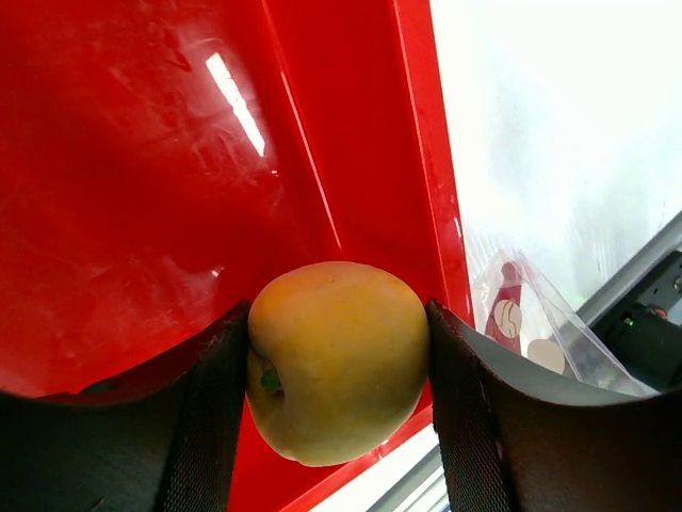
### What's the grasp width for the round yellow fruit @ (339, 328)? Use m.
0.055

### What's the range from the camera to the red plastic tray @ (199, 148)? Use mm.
167

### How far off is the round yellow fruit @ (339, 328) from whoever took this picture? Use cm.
11.4

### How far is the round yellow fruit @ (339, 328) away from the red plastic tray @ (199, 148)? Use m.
0.101

